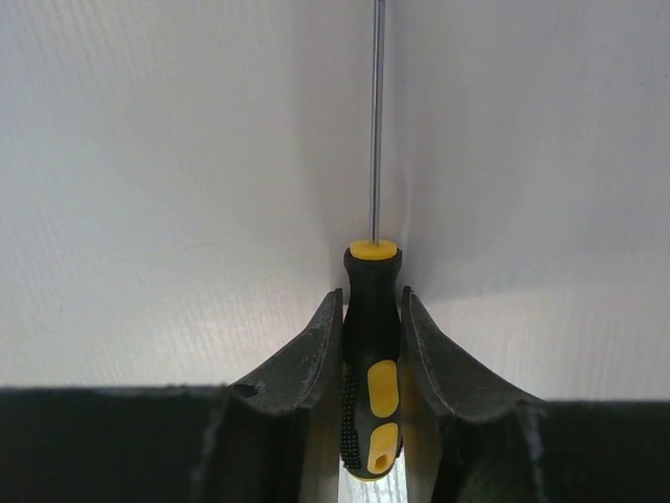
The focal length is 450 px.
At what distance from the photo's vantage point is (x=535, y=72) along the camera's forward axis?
0.385 ft

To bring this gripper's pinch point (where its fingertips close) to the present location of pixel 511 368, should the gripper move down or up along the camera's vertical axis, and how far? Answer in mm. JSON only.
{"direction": "down", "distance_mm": 24}

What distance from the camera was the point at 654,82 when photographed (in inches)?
4.43

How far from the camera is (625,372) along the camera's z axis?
0.482ft

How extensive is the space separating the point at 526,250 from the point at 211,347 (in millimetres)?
116

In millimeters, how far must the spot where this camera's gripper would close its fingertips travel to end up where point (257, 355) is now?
51

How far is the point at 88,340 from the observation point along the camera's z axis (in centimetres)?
18.0

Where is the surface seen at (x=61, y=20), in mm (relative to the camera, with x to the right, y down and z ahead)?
(-77, -66, 135)

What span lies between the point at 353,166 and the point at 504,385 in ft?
0.265

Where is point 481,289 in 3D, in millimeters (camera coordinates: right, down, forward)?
(48, 13, 144)

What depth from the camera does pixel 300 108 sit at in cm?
13.2

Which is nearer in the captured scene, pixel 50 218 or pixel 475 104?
pixel 475 104

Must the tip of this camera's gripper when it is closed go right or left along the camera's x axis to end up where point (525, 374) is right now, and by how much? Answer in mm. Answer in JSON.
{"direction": "right", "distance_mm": 54}

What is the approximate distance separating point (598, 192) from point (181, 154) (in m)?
0.127

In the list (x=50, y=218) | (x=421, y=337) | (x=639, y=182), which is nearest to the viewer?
(x=421, y=337)

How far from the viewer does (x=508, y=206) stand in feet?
0.435

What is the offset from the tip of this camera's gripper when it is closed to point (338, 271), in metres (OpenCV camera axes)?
(-0.012, -0.010, 0.002)

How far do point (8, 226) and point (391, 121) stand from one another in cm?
13.6

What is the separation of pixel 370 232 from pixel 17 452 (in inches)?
4.56

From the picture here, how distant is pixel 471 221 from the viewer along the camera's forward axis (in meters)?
0.136

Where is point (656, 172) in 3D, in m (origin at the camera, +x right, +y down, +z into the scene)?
(0.093, -0.023, 0.121)

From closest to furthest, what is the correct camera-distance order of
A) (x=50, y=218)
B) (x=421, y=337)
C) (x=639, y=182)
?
(x=421, y=337) → (x=639, y=182) → (x=50, y=218)

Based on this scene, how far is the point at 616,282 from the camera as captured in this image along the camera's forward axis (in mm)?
135

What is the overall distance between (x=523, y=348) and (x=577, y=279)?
0.100 ft

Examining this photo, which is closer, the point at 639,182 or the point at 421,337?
the point at 421,337

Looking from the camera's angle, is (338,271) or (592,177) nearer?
(592,177)

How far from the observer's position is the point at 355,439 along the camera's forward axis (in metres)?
0.138
